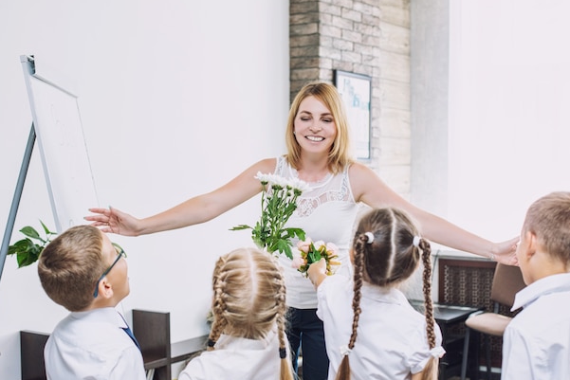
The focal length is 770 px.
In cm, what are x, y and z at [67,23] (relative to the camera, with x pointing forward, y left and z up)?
(360, 102, 78)

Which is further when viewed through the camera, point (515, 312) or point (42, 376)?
point (515, 312)

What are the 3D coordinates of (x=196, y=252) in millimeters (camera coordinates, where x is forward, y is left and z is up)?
(4431, 508, -361)

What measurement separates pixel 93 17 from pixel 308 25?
1700 millimetres

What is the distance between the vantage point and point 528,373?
69.3 inches

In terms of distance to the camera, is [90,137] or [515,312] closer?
[90,137]

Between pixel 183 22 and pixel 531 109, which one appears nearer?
pixel 183 22

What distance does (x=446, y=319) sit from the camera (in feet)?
16.0

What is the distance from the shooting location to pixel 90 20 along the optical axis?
373cm

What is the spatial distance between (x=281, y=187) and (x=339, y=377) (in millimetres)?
667

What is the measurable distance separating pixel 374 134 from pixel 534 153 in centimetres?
120

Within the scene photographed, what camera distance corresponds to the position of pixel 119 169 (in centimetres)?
391

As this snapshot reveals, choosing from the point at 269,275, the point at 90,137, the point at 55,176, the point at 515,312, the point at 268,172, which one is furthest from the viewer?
the point at 515,312

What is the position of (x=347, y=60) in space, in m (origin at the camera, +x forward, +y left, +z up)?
(5.24, -0.43, 0.89)

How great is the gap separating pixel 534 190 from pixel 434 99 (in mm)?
1039

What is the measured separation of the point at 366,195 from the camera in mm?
2809

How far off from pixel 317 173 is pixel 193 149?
1.65 metres

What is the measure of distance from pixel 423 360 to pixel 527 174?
3.93 metres

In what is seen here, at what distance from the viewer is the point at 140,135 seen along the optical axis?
4.02m

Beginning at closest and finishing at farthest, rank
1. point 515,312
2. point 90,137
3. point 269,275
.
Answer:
point 269,275 → point 90,137 → point 515,312

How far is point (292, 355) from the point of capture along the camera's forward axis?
243 cm

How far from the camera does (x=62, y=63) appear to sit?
11.7ft

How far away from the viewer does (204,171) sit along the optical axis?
4.45 m
